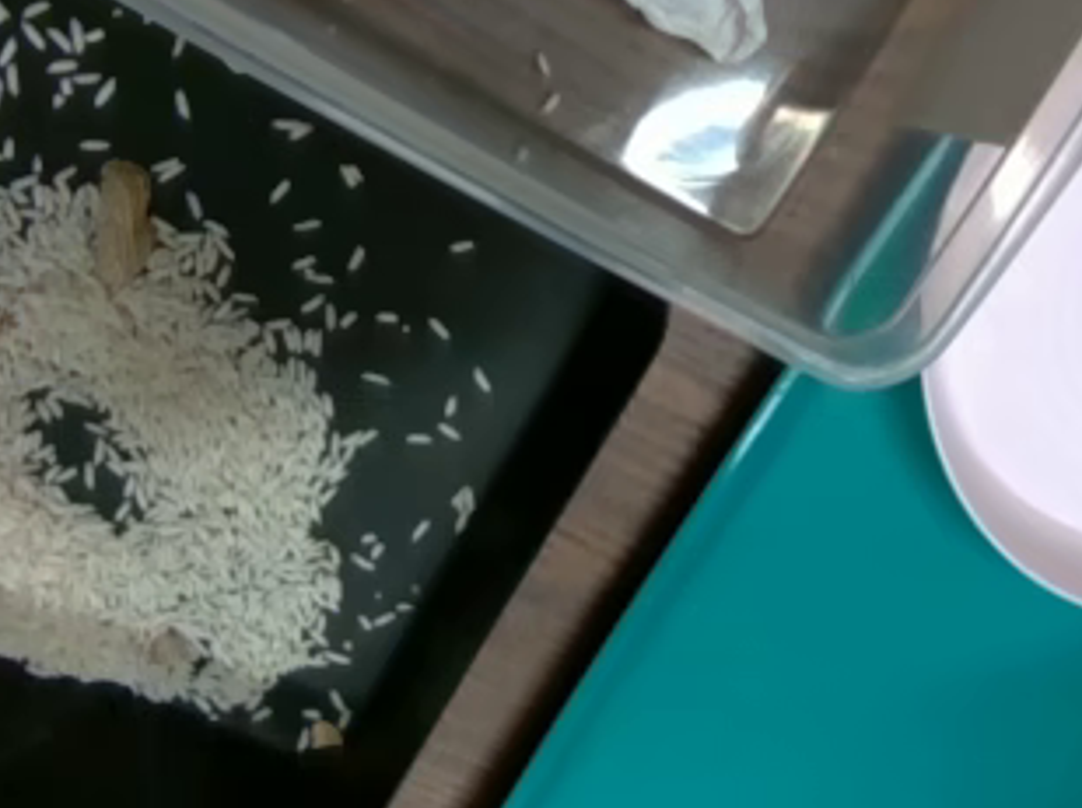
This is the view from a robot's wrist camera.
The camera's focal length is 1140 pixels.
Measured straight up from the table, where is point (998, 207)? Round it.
Around 4 in
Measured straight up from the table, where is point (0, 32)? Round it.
Around 0 in
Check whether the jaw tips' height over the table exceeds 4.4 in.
Yes
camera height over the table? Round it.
Around 12 in
